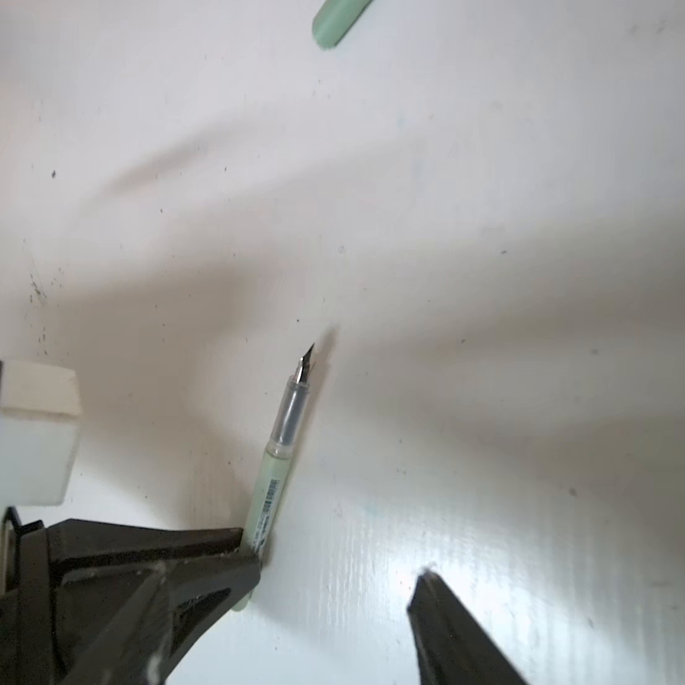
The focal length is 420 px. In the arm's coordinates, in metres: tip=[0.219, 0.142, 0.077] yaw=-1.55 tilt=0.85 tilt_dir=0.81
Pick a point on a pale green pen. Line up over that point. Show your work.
Pale green pen: pixel (279, 450)
Where the gripper would land: (411, 526)
Gap right in the image ≈ -0.056 m
Gap up in the image ≈ 0.022 m
Image right, in the arm's axes = (cos(yaw), sin(yaw)) = (cos(-1.55), sin(-1.55)) = (0.021, -1.000)
Image up, in the arm's axes = (-sin(yaw), cos(yaw)) = (1.000, 0.021)
Move = gap right × image right + gap up × image up = -0.056 × (0.021, -1.000) + 0.022 × (1.000, 0.021) = (0.021, 0.056) m
New position = tip + move = (0.219, 0.142) + (0.021, 0.056) = (0.240, 0.198) m
Length of the move = √(0.021² + 0.056²) = 0.060 m
Lined up already (within 0.02 m)? 0.060 ≥ 0.02, so no
